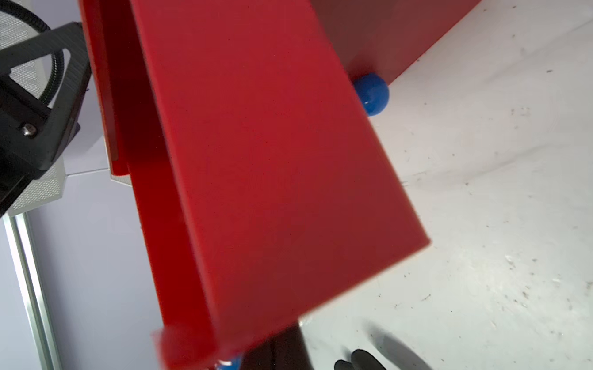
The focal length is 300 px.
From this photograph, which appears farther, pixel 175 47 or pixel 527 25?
pixel 527 25

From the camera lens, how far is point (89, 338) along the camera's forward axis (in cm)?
66.1

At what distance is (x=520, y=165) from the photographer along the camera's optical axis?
0.200 m

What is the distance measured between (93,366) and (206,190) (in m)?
0.857

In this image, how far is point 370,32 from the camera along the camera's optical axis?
6.55 inches

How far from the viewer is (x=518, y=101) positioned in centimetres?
19.1

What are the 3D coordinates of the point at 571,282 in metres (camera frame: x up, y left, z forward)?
(-0.051, -0.159, 0.195)

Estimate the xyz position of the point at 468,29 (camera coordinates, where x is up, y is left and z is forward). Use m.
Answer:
(0.099, -0.115, 0.203)

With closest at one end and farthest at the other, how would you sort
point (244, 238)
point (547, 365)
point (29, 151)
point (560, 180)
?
1. point (244, 238)
2. point (29, 151)
3. point (560, 180)
4. point (547, 365)

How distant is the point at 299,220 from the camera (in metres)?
0.070

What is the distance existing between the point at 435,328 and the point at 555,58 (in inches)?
8.42

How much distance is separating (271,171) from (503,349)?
0.828 feet

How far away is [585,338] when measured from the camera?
0.197 meters

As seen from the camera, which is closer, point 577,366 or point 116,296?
point 577,366

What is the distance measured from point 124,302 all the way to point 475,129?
29.81 inches

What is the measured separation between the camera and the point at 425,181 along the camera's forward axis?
0.258m

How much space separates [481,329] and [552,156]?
0.432ft

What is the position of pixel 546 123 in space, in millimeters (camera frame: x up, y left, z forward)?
(34, -144, 183)

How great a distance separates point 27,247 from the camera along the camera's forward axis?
1.741ft

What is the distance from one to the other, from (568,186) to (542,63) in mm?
67

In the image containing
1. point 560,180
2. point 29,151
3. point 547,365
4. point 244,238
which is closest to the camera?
point 244,238

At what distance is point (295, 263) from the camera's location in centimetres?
6.6

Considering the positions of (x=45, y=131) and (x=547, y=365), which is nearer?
(x=45, y=131)
